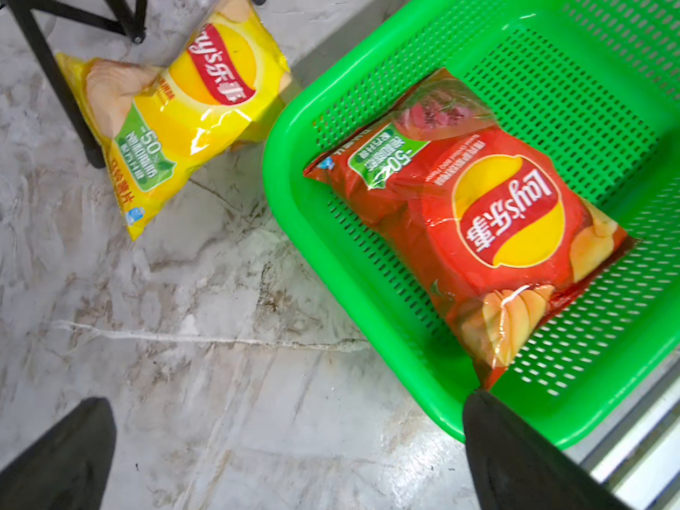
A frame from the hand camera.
left or right the yellow chip bag seen at x=166, y=118 = left
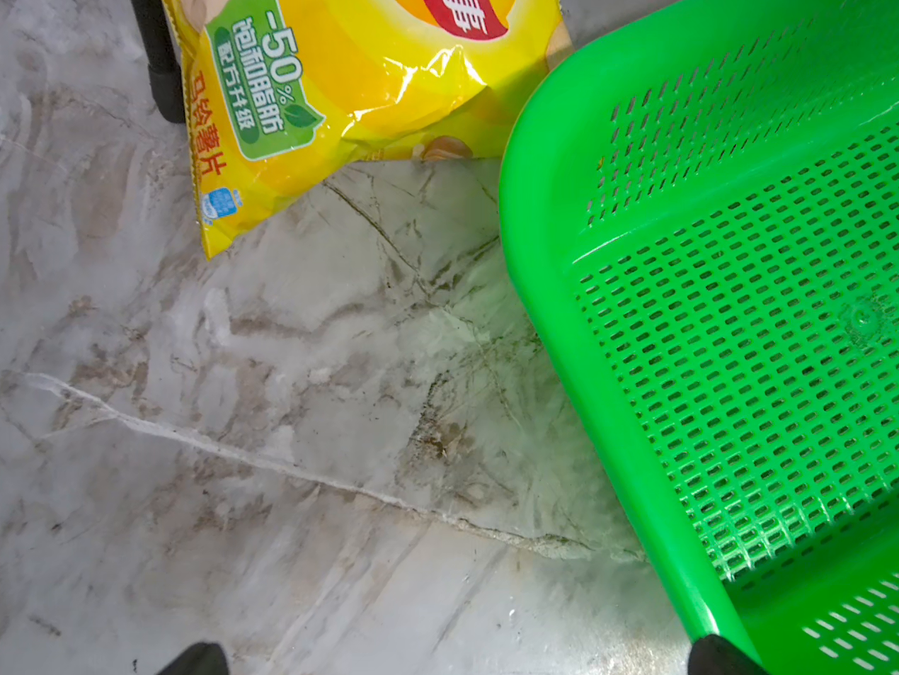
left or right the bright green perforated plastic basket seen at x=826, y=182 = right
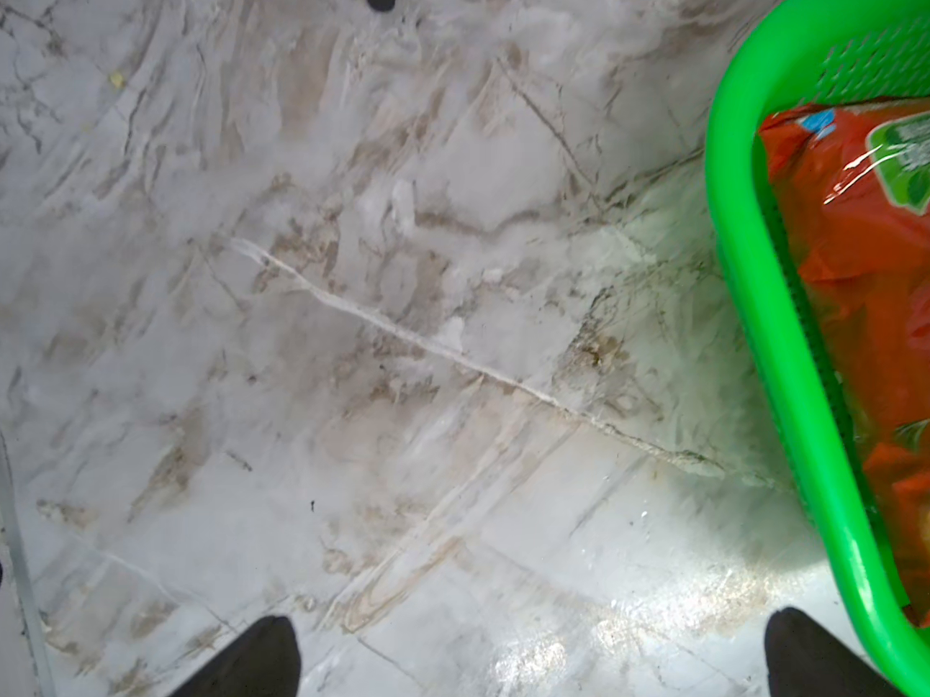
left or right the orange-red chip bag seen at x=928, y=193 = right
